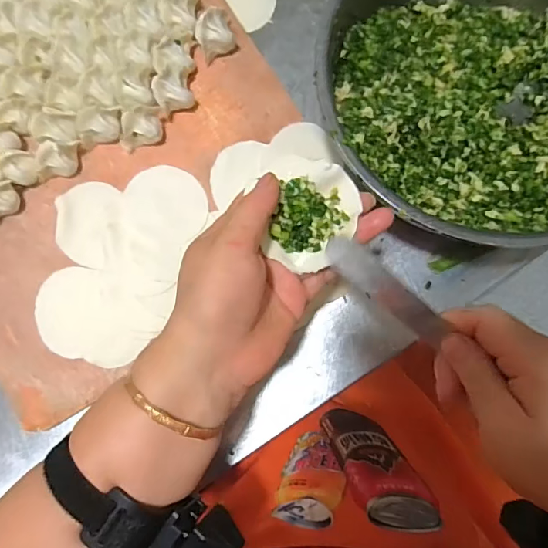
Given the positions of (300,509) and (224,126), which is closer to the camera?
(300,509)

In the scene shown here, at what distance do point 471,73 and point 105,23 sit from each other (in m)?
0.328

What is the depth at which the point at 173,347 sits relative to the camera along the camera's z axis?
0.826 feet

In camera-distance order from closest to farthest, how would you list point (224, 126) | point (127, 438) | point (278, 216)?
point (127, 438)
point (278, 216)
point (224, 126)

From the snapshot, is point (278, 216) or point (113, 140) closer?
point (278, 216)

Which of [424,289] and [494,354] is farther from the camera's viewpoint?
[424,289]

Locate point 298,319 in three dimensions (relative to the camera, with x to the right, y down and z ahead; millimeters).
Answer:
(16, 30, 305)

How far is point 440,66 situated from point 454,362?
277mm

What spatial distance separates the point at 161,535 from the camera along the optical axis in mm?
266

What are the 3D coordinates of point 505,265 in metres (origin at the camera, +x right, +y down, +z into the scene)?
(0.207, -0.006, 0.424)

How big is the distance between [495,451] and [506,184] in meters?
0.239

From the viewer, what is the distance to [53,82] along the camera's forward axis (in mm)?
416

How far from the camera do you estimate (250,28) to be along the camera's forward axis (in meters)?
0.470

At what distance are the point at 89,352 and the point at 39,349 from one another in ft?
0.154

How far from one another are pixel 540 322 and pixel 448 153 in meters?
0.873

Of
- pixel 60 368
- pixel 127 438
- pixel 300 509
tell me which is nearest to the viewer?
pixel 127 438

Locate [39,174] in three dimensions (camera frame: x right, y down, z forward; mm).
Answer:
(-209, -88, 418)

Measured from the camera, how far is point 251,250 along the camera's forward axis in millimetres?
259

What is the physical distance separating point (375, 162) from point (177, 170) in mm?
177

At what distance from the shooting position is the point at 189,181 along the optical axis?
1.408 ft

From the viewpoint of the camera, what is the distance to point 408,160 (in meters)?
0.401

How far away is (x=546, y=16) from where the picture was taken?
44.2 centimetres

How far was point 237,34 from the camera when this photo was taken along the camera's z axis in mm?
460
